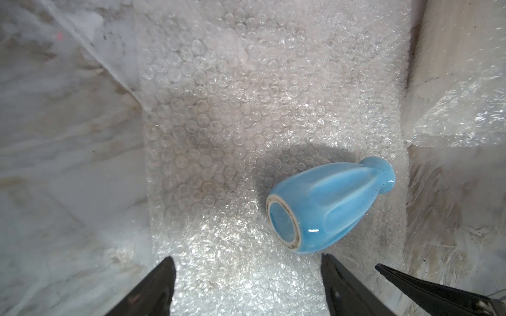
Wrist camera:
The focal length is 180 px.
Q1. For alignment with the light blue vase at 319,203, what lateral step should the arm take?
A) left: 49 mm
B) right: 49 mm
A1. B

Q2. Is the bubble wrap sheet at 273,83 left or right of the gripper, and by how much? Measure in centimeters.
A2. Right: 2.0 cm

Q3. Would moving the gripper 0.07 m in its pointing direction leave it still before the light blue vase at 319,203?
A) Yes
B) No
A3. B

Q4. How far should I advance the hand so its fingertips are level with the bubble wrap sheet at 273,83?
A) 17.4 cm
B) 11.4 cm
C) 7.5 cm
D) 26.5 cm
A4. B

